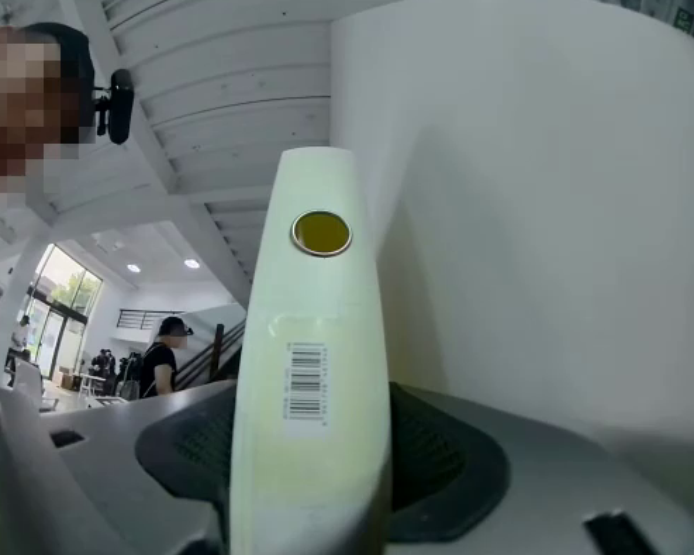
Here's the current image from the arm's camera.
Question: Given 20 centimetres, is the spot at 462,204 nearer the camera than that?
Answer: yes

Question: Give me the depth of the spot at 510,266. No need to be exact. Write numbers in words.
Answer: seven centimetres

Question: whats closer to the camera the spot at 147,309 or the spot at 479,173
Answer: the spot at 479,173

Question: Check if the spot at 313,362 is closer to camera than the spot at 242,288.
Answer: yes

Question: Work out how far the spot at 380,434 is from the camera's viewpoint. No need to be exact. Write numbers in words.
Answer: seven centimetres

